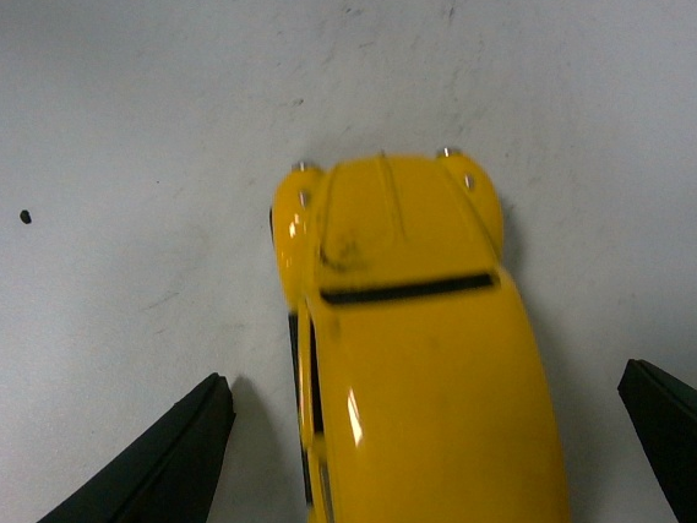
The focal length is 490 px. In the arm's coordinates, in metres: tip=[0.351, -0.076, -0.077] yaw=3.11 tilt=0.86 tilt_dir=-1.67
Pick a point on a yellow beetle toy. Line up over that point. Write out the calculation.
Yellow beetle toy: pixel (415, 352)
Where the gripper would land: (403, 381)
Error right in the picture ≈ -0.001 m
Error up in the picture ≈ 0.002 m
Picture right, in the arm's axes = (cos(yaw), sin(yaw)) = (cos(3.11), sin(3.11)) = (-1.000, 0.032)
Picture up, in the arm's axes = (-sin(yaw), cos(yaw)) = (-0.032, -1.000)
Move = error right * picture right + error up * picture up = -0.001 * (-1.000, 0.032) + 0.002 * (-0.032, -1.000) = (0.001, -0.002) m
Target = tip + move = (0.351, -0.076) + (0.001, -0.002) = (0.352, -0.078) m
Length of the move = sqrt(0.001^2 + (-0.002)^2) = 0.002 m
Lined up before the move (within 0.02 m)? 0.002 < 0.02, so yes
